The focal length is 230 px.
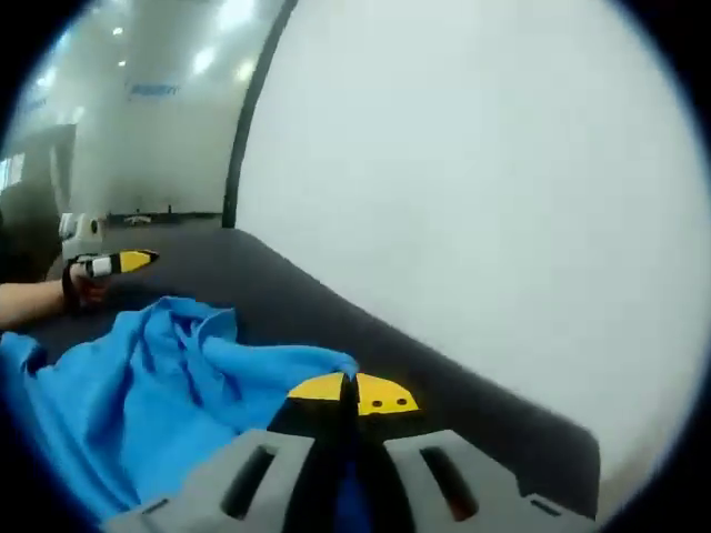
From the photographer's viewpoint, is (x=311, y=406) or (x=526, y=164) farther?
(x=526, y=164)

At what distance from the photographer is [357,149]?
0.419 m

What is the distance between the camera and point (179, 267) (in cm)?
41.8

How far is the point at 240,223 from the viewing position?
0.830 m

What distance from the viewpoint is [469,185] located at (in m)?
0.291

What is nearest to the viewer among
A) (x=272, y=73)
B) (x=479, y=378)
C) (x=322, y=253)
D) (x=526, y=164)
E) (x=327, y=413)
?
(x=327, y=413)

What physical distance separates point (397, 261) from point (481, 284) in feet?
0.482

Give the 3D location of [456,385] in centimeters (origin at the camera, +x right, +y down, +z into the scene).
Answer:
(14.1, 16.8, 27.5)

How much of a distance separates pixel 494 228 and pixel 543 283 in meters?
0.103

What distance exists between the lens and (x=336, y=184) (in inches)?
18.40

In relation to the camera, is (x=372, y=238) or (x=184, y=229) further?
(x=184, y=229)

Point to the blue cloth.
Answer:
(167, 389)

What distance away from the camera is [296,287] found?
47.7cm

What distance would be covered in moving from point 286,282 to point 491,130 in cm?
47.4

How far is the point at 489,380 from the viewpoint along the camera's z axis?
0.290 meters

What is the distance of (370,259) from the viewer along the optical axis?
1.408ft

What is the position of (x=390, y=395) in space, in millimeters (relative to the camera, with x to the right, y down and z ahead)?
(15, 55, 87)

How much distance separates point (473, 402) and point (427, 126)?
1.359 feet

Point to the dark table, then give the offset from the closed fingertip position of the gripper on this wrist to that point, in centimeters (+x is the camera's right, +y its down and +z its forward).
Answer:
[311, 305], offset (-9.0, 1.8, 29.3)
